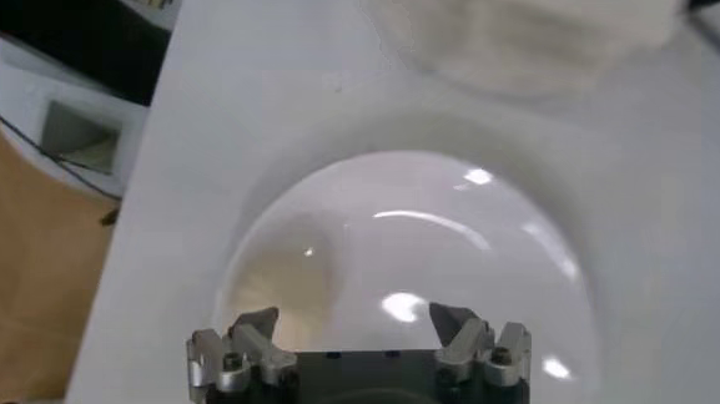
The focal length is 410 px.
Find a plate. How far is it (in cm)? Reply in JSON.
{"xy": [467, 277], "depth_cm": 35.8}
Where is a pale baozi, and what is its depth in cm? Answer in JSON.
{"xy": [291, 271], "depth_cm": 34.5}
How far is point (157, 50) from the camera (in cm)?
83.6
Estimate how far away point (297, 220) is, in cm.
34.2
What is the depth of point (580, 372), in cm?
34.4
